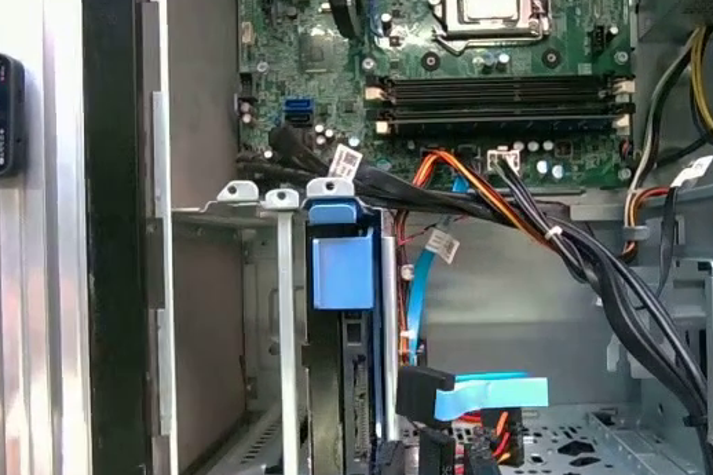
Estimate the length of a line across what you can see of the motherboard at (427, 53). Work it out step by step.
Real span: about 24.3 cm
Edge pixels: (241, 53), (631, 53)
Span in pixels = 631 - 241 = 390 px
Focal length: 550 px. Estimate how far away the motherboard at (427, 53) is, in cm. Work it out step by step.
Depth = focal length * real span / span in pixels = 550 * 24.3 / 390 = 34.3 cm
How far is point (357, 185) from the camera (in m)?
0.274
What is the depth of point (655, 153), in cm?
33.1
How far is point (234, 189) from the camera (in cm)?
20.2
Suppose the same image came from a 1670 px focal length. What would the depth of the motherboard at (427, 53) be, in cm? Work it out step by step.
Depth = focal length * real span / span in pixels = 1670 * 24.3 / 390 = 104.1 cm
